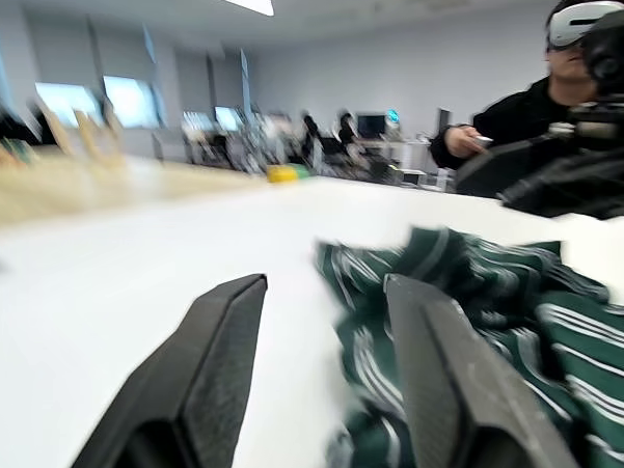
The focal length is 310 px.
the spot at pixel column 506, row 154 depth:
0.205 m.
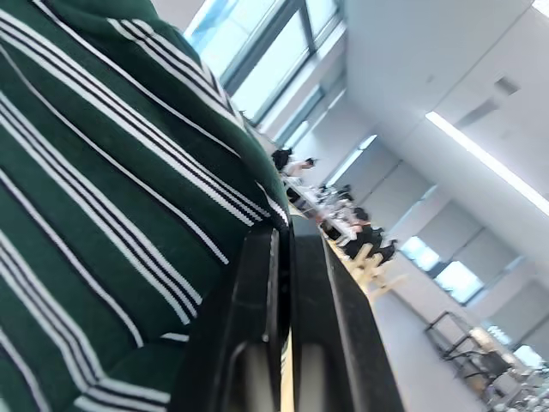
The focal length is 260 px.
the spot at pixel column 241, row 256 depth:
0.068 m.
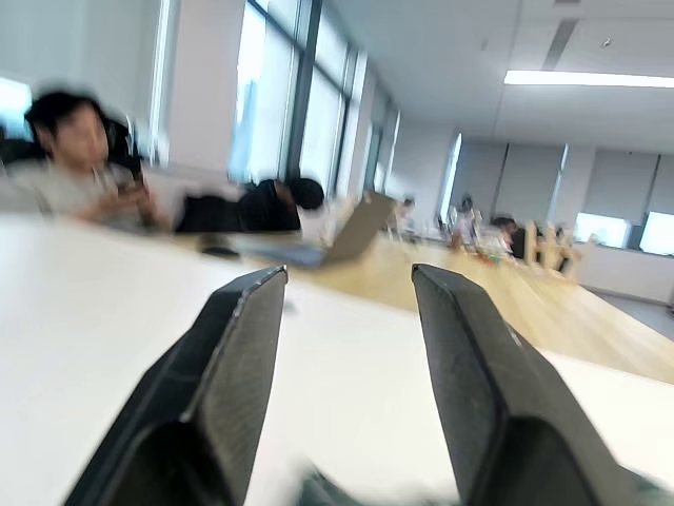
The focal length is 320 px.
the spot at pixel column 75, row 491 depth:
0.044 m.
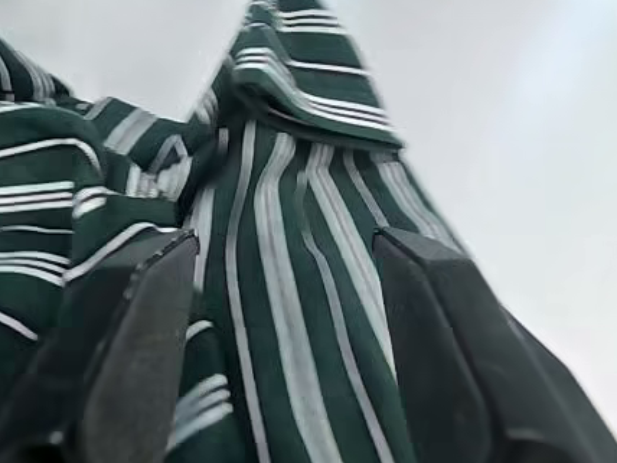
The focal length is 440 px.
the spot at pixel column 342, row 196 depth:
0.191 m.
